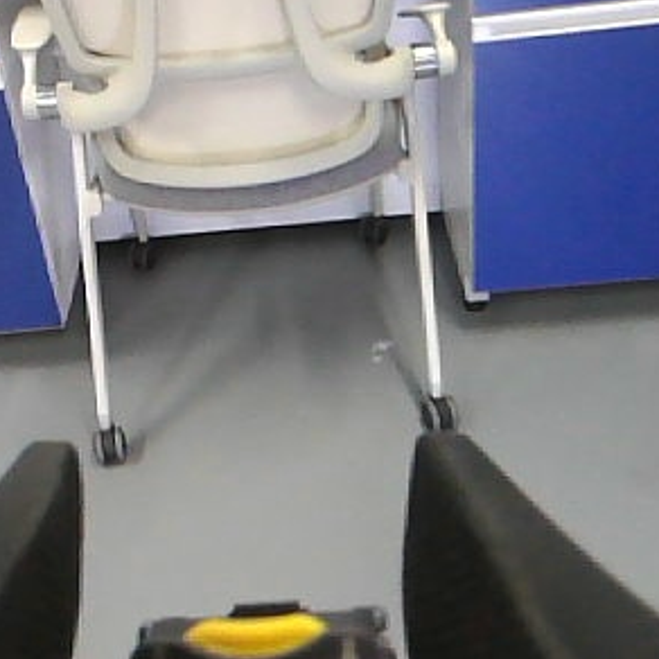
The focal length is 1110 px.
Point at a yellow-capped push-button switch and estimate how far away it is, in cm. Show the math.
Pixel: (258, 635)
Edge pixels: (188, 642), (323, 632)
Span in pixels = sqrt((323 - 188)^2 + (642 - 632)^2) = 135 px
Real span: about 1.3 cm
Depth = focal length * real span / span in pixels = 1110 * 1.3 / 135 = 10.7 cm
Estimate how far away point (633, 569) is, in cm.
143.8
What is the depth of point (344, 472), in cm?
157.7
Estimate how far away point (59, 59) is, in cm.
144.9
